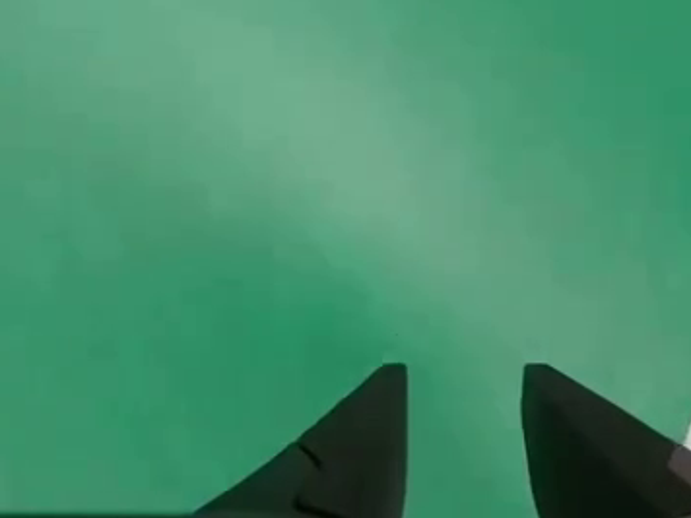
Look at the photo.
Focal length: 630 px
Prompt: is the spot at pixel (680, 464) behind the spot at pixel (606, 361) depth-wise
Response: no

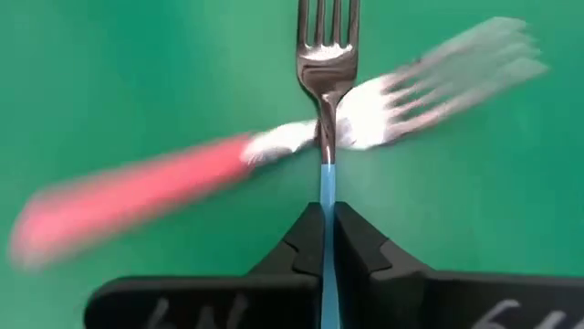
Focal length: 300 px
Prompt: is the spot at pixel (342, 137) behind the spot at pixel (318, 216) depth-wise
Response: yes

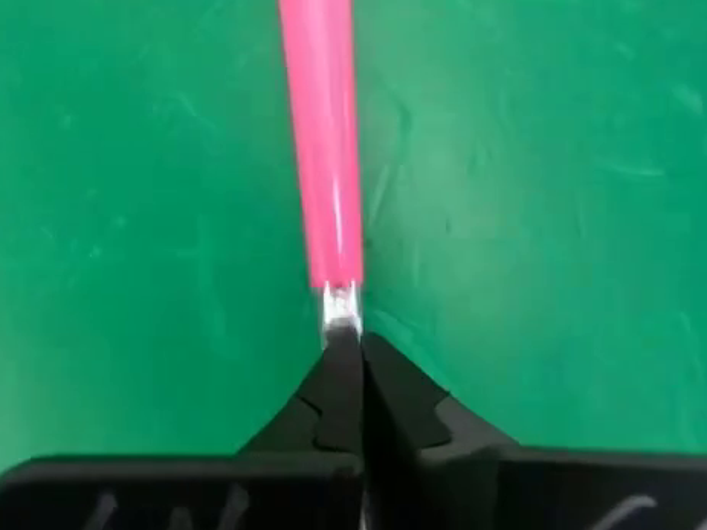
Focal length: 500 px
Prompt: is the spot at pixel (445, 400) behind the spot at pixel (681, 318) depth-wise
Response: no

